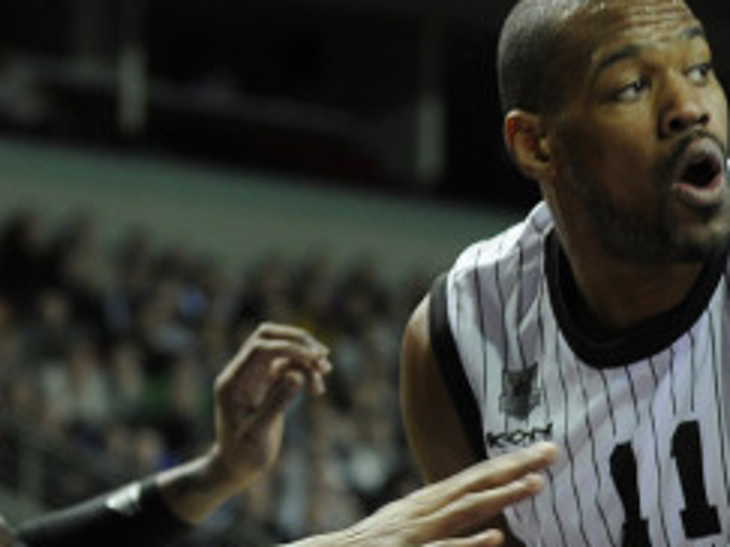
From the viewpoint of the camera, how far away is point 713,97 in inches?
149

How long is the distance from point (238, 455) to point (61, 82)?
19.4 metres

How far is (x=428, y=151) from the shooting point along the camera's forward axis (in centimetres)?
2710

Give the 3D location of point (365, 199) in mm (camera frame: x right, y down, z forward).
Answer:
(3, -721, 25452)

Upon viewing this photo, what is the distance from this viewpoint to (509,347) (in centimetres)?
411

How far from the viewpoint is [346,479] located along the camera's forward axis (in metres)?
17.4

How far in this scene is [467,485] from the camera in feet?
11.7

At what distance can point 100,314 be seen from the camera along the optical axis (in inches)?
775

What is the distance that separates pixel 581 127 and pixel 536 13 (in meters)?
0.21

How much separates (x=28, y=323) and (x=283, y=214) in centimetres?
602

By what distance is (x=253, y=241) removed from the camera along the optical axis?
24760mm

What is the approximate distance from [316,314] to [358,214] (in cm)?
456

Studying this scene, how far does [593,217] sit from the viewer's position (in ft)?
12.5

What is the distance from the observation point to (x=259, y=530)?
16930mm

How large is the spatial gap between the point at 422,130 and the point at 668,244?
23.4 metres

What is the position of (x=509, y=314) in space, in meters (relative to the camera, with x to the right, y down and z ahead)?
(0.23, 0.06, 4.13)

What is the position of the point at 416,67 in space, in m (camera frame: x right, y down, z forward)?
(0.54, -2.17, 27.28)
